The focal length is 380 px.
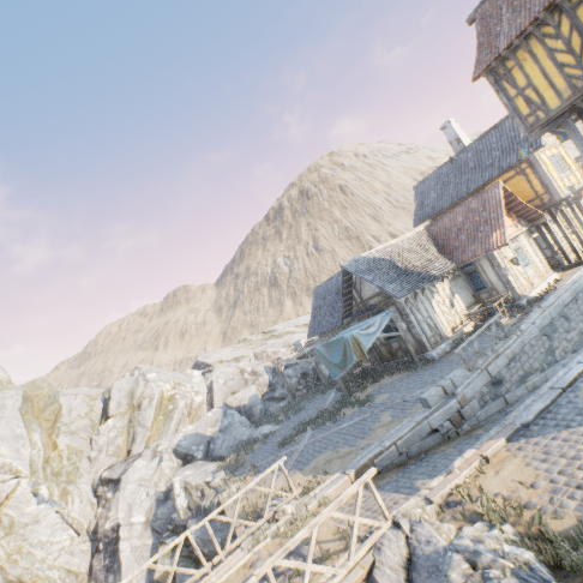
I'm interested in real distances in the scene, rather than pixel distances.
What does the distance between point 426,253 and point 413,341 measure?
582 centimetres

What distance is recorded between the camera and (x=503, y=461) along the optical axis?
8.50m

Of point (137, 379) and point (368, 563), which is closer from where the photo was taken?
point (368, 563)

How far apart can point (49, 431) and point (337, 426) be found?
19706 millimetres

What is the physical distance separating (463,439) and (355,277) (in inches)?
441

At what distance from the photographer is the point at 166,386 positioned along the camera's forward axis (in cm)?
2785

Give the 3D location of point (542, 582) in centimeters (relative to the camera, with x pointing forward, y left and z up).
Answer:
(530, -335, -386)

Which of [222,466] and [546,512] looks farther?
[222,466]

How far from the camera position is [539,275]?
21389 millimetres

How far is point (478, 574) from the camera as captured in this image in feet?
19.5

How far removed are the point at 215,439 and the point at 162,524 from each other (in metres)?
4.92

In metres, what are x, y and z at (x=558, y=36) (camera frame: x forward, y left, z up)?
(12.50, -8.87, 8.49)

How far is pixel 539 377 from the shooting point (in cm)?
1538

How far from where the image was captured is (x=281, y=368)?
26.8m

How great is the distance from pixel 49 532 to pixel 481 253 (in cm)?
2636

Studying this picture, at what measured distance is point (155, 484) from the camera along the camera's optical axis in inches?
849

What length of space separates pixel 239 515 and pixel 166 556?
733 centimetres

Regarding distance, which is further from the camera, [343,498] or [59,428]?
[59,428]

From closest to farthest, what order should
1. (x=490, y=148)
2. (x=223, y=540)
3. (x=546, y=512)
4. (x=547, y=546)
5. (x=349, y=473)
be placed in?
1. (x=547, y=546)
2. (x=546, y=512)
3. (x=349, y=473)
4. (x=223, y=540)
5. (x=490, y=148)

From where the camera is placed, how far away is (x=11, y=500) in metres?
19.8

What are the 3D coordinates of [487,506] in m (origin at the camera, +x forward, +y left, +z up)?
(7.12, -3.54, -3.87)

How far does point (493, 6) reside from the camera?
1500cm

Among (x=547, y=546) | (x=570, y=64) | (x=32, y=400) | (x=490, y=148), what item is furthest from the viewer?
(x=32, y=400)
